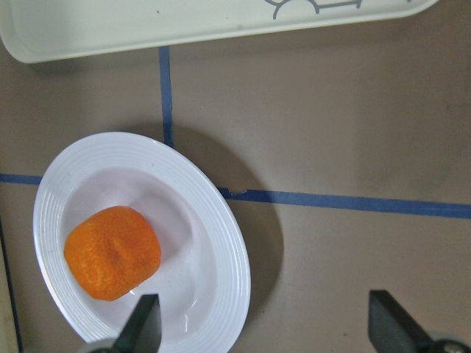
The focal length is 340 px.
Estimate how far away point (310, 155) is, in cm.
25.4
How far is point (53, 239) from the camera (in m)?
0.33
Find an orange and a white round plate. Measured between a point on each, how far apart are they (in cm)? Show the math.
Orange: at (112, 251), depth ≈ 27.1 cm
White round plate: at (108, 169), depth ≈ 29.4 cm
Difference across the image ≈ 6.7 cm
Depth difference = 29.4 - 27.1 = 2.3 cm
Distance = sqrt(difference across the image^2 + depth difference^2) = sqrt(6.7^2 + 2.3^2) = 7.1 cm
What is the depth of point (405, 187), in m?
0.23
